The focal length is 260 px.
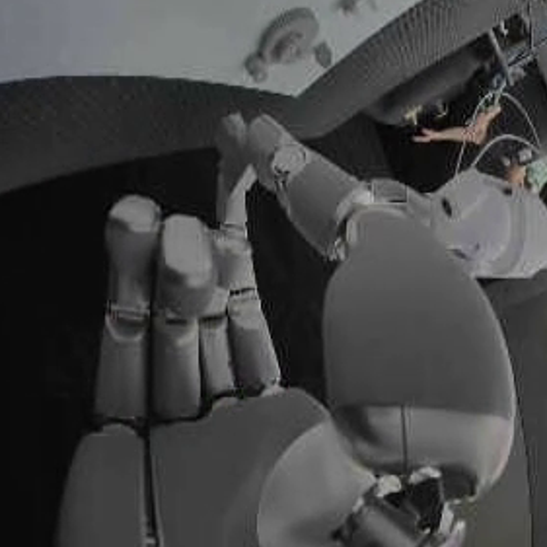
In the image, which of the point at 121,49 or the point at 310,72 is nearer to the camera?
the point at 121,49

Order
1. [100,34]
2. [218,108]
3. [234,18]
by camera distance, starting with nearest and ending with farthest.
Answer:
1. [100,34]
2. [234,18]
3. [218,108]

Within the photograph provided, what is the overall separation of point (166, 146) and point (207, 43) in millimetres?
163

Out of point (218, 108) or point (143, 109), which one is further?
point (218, 108)

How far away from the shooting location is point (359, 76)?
16.80 inches

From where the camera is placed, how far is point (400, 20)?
268 millimetres

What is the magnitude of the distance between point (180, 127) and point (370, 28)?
26.7 cm

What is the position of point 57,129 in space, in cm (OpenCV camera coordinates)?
(-18.3, -9.1, 16.2)

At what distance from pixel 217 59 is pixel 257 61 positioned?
41mm

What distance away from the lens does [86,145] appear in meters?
0.21

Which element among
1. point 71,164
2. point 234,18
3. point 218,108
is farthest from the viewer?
point 218,108

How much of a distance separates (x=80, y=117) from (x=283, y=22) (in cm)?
19.0

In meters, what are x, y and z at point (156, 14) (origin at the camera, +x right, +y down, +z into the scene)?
(-0.077, -0.131, 0.125)

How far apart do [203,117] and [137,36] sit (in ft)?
0.56

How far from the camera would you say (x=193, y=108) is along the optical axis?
0.27 meters

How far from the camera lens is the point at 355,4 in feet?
0.63

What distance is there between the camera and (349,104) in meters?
0.59

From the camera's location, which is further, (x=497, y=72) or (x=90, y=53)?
(x=497, y=72)

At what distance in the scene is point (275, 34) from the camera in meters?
0.19

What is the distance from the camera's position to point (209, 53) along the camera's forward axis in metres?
0.19

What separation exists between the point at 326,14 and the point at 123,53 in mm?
192

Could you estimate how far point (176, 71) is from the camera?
18.9cm

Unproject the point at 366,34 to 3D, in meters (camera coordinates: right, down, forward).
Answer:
(0.124, -0.253, 0.275)
